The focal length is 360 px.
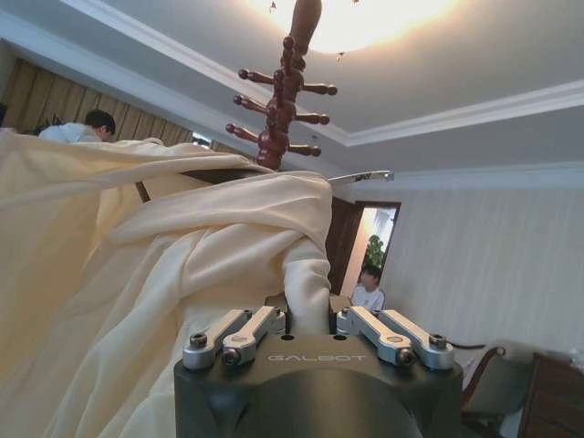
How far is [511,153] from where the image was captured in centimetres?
314.0

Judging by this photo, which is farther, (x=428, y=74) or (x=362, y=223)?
(x=362, y=223)

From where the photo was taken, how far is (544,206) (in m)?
3.137

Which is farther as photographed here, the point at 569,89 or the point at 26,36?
the point at 26,36

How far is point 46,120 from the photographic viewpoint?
396.2 centimetres

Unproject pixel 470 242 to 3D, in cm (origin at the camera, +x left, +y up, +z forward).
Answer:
(-186.6, -21.7, 363.9)

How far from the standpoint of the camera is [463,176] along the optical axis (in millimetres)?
3857

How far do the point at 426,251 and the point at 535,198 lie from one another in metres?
1.206

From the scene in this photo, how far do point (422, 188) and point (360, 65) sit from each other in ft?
6.976

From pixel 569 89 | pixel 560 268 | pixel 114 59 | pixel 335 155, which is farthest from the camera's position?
pixel 335 155

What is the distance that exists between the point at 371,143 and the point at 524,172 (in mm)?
1471

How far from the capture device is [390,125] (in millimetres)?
3569

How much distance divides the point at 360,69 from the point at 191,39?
1.485 metres

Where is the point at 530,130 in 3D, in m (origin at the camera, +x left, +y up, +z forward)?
(-1.817, 0.684, 2.653)

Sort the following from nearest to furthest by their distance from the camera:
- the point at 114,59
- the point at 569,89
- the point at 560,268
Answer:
the point at 569,89 → the point at 560,268 → the point at 114,59

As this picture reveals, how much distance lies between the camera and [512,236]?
3.303 meters

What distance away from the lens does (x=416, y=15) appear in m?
2.031

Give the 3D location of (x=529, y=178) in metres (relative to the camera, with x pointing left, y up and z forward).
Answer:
(-2.246, 0.398, 3.293)

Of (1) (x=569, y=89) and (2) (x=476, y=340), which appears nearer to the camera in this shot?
(1) (x=569, y=89)

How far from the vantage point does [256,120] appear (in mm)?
4249

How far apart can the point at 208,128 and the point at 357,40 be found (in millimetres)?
2897

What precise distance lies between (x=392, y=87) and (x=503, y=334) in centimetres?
234.3

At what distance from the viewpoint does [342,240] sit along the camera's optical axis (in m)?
5.250
